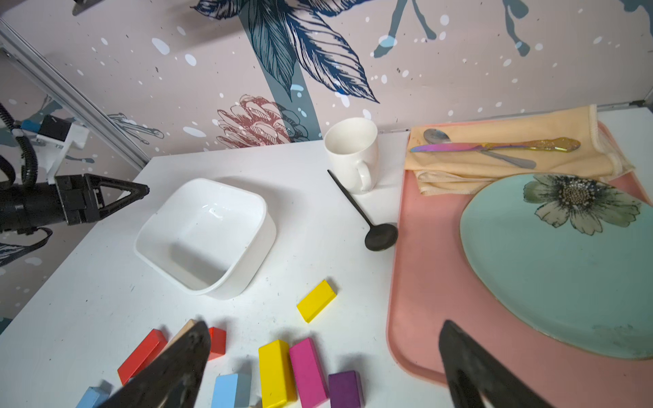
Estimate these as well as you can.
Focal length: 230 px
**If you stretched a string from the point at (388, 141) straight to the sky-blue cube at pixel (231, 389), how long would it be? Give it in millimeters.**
Around 436 mm

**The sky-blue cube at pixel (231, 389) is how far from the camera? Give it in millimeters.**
Around 258 mm

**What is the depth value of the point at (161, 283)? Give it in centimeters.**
Around 41.6 cm

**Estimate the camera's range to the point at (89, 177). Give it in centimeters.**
Around 32.6 cm

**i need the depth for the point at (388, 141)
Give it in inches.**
Around 18.1 in

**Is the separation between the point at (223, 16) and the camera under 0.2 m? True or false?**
False

